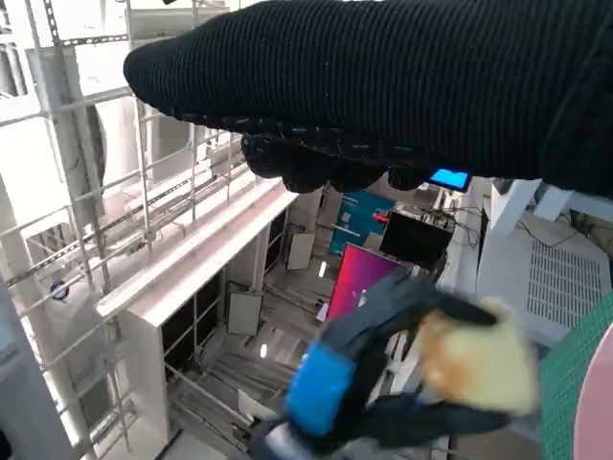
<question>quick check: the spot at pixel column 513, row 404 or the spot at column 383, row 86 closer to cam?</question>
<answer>the spot at column 383, row 86</answer>
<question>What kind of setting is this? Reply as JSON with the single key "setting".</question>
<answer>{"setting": "indoor lab or workshop"}</answer>
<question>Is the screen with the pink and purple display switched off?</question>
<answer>No, it is lit up.</answer>
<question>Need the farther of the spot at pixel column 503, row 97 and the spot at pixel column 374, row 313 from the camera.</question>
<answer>the spot at pixel column 374, row 313</answer>
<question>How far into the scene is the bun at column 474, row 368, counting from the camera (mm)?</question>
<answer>195 millimeters</answer>
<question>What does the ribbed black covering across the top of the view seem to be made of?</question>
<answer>Ribbed fabric or rubber</answer>
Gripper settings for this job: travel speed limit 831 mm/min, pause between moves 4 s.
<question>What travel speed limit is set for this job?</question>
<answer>The travel speed limit is 831 mm/min.</answer>
